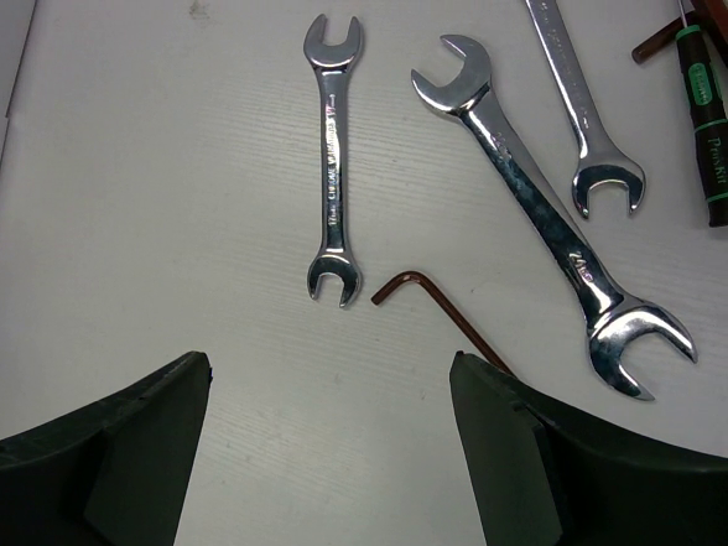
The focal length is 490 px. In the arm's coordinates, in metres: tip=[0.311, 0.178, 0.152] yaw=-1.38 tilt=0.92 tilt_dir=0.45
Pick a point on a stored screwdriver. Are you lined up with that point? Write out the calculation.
Stored screwdriver: pixel (707, 112)
Spot straight below the gripper: (413, 334)
Offset right in the image ≈ 0.143 m
Offset up in the image ≈ 0.108 m
Image right, in the arm's axes = (cos(yaw), sin(yaw)) = (cos(-1.38), sin(-1.38)) = (0.190, -0.982)
Image up, in the arm's axes = (-sin(yaw), cos(yaw)) = (0.982, 0.190)
Move = offset right · image right + offset up · image up = 0.143 · (0.190, -0.982) + 0.108 · (0.982, 0.190) = (0.133, -0.120) m
Goal = tip + move = (0.311, 0.178) + (0.133, -0.120) = (0.444, 0.058) m
Length of the move = √(0.133² + (-0.120)²) = 0.179 m
Lined up (within 0.02 m)? 0.179 ≥ 0.02, so no
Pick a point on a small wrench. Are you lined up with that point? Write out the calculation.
Small wrench: pixel (602, 164)
Spot straight below the gripper: (413, 334)
Offset right in the image ≈ 0.101 m
Offset up in the image ≈ 0.090 m
Image right, in the arm's axes = (cos(yaw), sin(yaw)) = (cos(-1.38), sin(-1.38)) = (0.190, -0.982)
Image up, in the arm's axes = (-sin(yaw), cos(yaw)) = (0.982, 0.190)
Move = offset right · image right + offset up · image up = 0.101 · (0.190, -0.982) + 0.090 · (0.982, 0.190) = (0.108, -0.082) m
Goal = tip + move = (0.311, 0.178) + (0.108, -0.082) = (0.419, 0.096) m
Length of the move = √(0.108² + (-0.082)²) = 0.136 m
Lined up (within 0.02 m)? 0.136 ≥ 0.02, so no
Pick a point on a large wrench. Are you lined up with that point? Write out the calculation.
Large wrench: pixel (619, 318)
Spot straight below the gripper: (413, 334)
Offset right in the image ≈ 0.107 m
Offset up in the image ≈ 0.010 m
Image right, in the arm's axes = (cos(yaw), sin(yaw)) = (cos(-1.38), sin(-1.38)) = (0.190, -0.982)
Image up, in the arm's axes = (-sin(yaw), cos(yaw)) = (0.982, 0.190)
Move = offset right · image right + offset up · image up = 0.107 · (0.190, -0.982) + 0.010 · (0.982, 0.190) = (0.030, -0.103) m
Goal = tip + move = (0.311, 0.178) + (0.030, -0.103) = (0.341, 0.075) m
Length of the move = √(0.030² + (-0.103)²) = 0.107 m
Lined up (within 0.02 m)? 0.107 ≥ 0.02, so no
